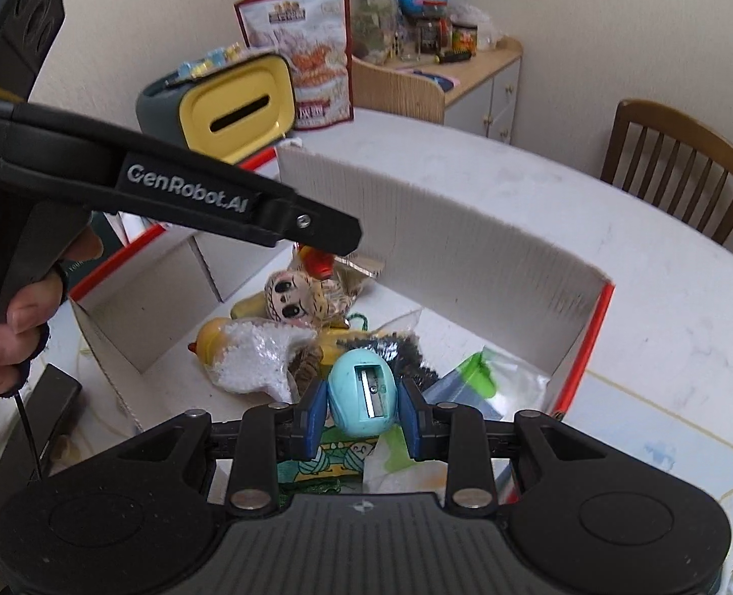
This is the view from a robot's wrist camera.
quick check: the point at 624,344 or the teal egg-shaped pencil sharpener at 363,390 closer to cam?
teal egg-shaped pencil sharpener at 363,390
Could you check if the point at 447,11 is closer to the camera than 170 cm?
yes
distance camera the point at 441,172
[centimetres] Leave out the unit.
43.6
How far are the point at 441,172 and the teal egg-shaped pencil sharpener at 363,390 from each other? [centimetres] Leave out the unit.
36.8
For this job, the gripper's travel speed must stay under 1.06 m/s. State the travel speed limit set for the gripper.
The gripper's travel speed limit is 1.06 m/s.
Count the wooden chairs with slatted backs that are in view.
One chair
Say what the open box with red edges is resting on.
The open box is resting on a white table.
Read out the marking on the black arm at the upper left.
The black arm is marked "GenRobot.AI" in light lettering.
